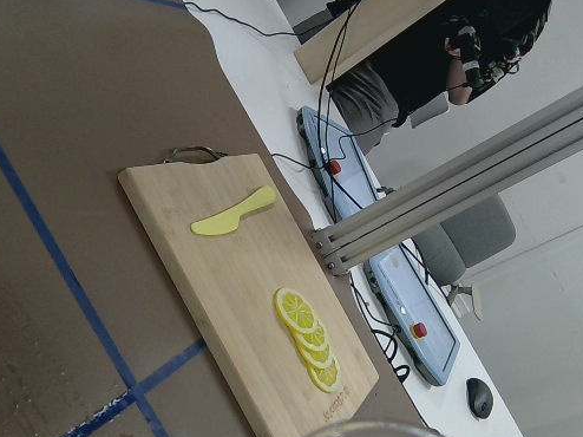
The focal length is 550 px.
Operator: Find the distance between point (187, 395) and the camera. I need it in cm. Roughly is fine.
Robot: approx. 45 centimeters
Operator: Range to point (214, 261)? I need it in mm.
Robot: approx. 536 millimeters
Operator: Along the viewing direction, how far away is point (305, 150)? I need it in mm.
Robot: approx. 1137 millimeters
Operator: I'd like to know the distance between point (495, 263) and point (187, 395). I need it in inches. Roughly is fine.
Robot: approx. 91 inches
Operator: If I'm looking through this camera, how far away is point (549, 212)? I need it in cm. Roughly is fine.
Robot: approx. 238 centimeters
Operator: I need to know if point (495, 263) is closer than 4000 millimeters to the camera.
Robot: yes
